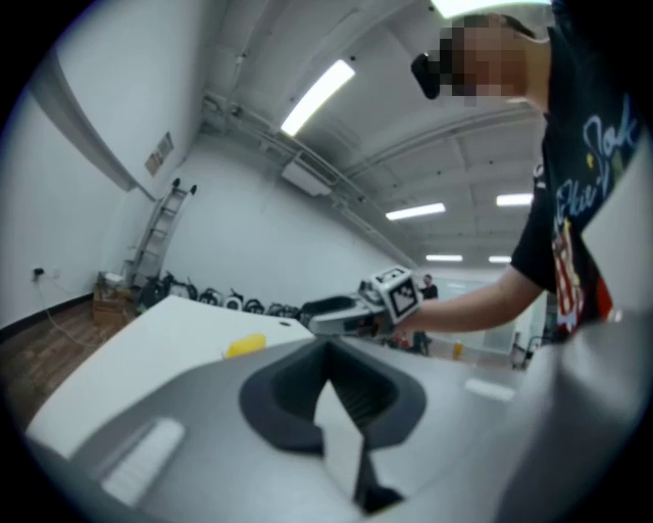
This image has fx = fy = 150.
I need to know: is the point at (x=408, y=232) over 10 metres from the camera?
No.
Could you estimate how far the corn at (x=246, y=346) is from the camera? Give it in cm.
The depth is 33.3 centimetres.
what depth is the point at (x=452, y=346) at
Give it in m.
About 3.384 metres.
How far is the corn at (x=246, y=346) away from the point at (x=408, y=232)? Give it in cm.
Somewhere around 591.3 centimetres.
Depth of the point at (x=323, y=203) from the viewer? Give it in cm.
It's about 372.1 centimetres away.
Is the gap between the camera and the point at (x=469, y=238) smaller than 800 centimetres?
Yes.
